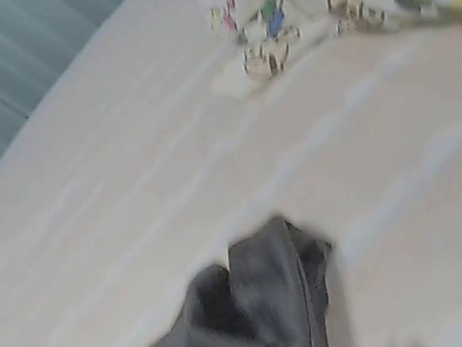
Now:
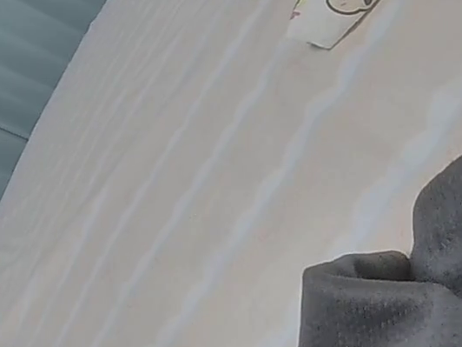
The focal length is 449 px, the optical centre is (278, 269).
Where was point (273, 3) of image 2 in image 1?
[224, 52]
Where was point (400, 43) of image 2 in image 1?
[282, 109]
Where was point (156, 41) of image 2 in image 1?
[142, 58]
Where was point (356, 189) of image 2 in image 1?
[221, 214]
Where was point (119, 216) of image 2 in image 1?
[77, 205]
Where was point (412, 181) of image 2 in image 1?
[249, 218]
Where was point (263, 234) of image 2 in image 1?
[162, 237]
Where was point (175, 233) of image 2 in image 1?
[110, 226]
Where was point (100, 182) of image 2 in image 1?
[71, 173]
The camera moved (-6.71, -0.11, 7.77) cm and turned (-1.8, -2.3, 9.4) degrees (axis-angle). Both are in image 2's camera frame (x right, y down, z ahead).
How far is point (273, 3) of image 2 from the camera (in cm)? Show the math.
Same point in image 1: (224, 52)
Lens distortion: too large to triangulate
Estimated depth ~ 32.6 cm
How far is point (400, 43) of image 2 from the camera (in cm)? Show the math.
Same point in image 1: (282, 109)
Lens distortion: too large to triangulate
Estimated depth ~ 21.4 cm
